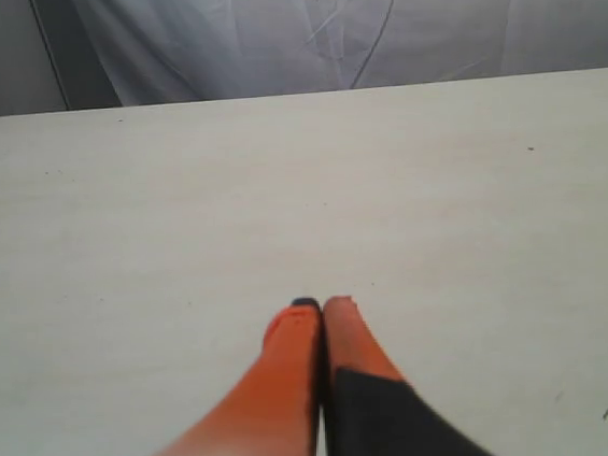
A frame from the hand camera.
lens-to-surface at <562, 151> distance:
0.512m
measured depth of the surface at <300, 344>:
0.094m
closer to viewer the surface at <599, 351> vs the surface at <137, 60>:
the surface at <599, 351>
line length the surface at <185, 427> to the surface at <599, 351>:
0.241m
